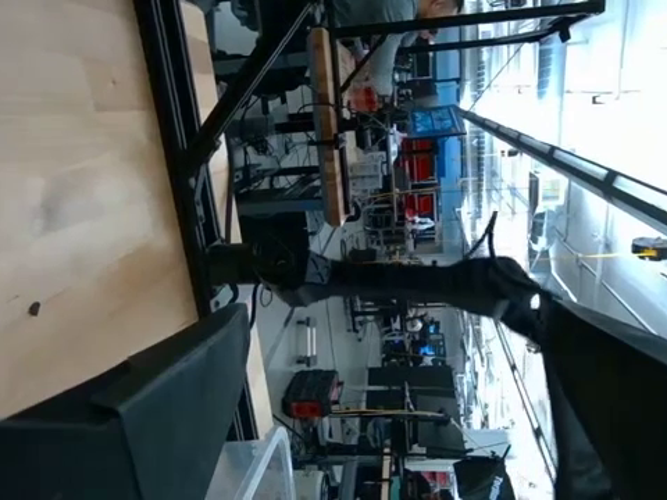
Q: From this vantage point, how far off is point (626,142)?
Options: 3.2 meters | 6.5 meters
A: 3.2 meters
Q: How far off is point (102,195) from whoever took this picture?
Options: 0.4 meters | 0.2 meters
A: 0.4 meters
Q: How far is it from point (335,20) over to point (102,195)?
Options: 1.1 meters | 1.8 meters
A: 1.8 meters
Q: From the camera, how far is point (427,114)?
Options: 1.9 meters | 3.2 meters
A: 3.2 meters
Q: Depth of point (596,163) from the viewer?
Options: 8.5 meters | 3.1 meters | 5.1 meters | 14.1 meters
A: 3.1 meters
Q: camera to point (335,20) distance pls
Options: 1.0 meters | 2.0 meters | 0.3 meters | 0.5 meters
A: 2.0 meters
Q: How far off is point (71,154) from point (626,142)?
Options: 3.7 meters | 1.9 meters
A: 3.7 meters
